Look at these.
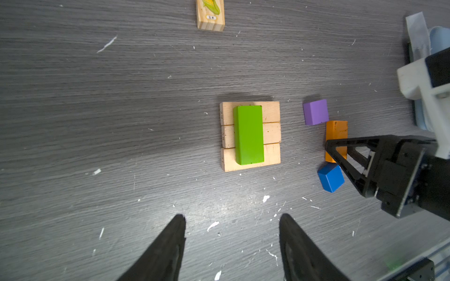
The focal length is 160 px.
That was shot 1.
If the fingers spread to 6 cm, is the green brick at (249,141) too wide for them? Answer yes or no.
no
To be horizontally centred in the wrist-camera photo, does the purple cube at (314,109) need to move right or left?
left
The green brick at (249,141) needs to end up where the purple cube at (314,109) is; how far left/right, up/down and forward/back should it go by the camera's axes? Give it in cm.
9.3 cm right / 3.8 cm up / 4.1 cm forward
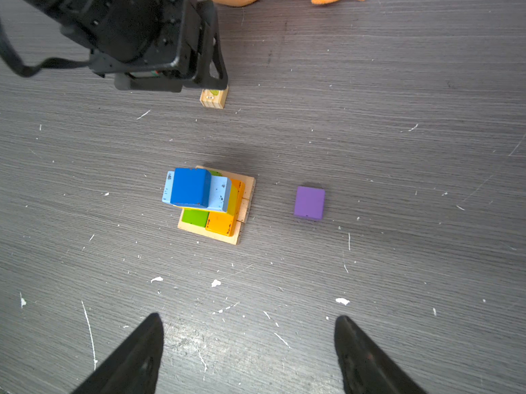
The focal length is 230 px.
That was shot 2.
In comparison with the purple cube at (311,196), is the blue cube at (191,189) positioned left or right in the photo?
left
